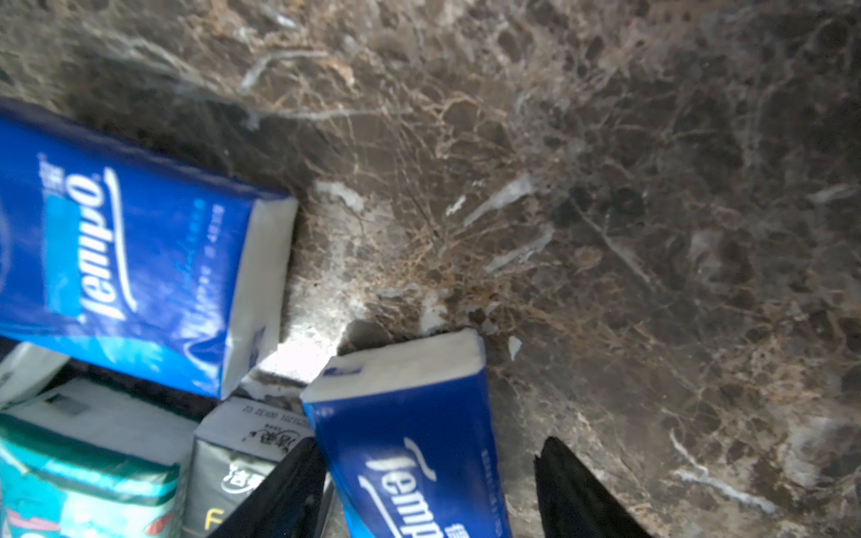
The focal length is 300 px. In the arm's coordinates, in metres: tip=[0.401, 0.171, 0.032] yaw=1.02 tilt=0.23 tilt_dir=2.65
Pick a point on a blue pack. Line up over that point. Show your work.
Blue pack: at (410, 419)
Going straight down, the gripper lands at: (427, 447)
Offset right in the picture ≈ -0.004 m
Offset up in the picture ≈ 0.018 m
Picture right, in the arm's axes = (cos(yaw), sin(yaw)) = (cos(1.02), sin(1.02)) = (0.523, 0.852)
Picture up, in the arm's axes = (-sin(yaw), cos(yaw)) = (-0.852, 0.523)
Move = offset right × picture right + offset up × picture up = -0.004 × (0.523, 0.852) + 0.018 × (-0.852, 0.523) = (-0.017, 0.006) m
New position = tip + move = (0.401, 0.171) + (-0.017, 0.006) = (0.384, 0.177) m
Length of the move = √((-0.017)² + 0.006²) = 0.018 m
Lined up before the move (within 0.02 m)? 0.018 < 0.02, so yes
